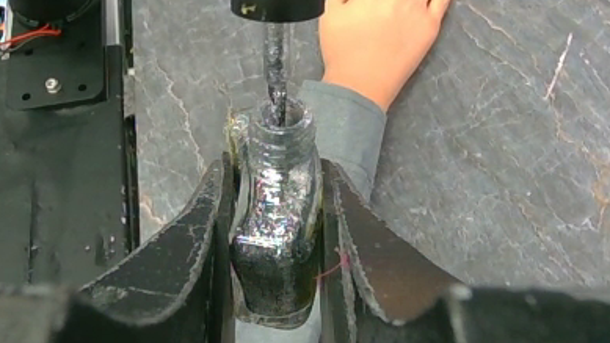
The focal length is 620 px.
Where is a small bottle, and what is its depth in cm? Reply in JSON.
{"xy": [273, 234], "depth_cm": 10.9}
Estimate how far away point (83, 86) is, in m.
0.446
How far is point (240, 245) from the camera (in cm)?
11.0
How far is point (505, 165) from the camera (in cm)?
40.9
